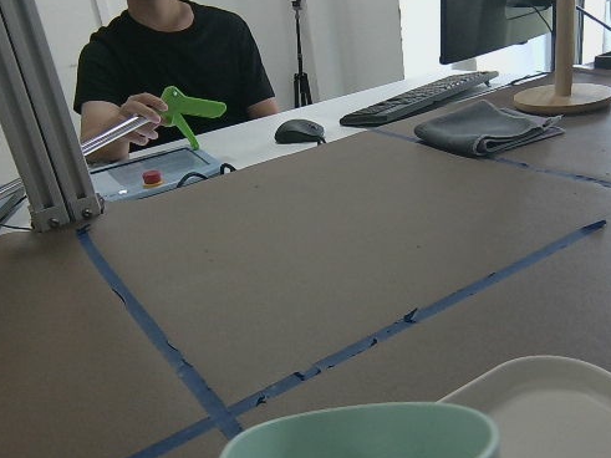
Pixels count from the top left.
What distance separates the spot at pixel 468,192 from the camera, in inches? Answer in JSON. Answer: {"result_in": 21.3}
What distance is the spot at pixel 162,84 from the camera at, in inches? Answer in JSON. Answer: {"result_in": 58.5}
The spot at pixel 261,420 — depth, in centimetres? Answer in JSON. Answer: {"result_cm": 29.5}
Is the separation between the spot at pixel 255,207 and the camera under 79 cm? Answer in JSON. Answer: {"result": true}
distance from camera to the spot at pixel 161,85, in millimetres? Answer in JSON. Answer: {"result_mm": 1485}
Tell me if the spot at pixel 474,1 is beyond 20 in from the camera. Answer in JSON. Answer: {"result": true}
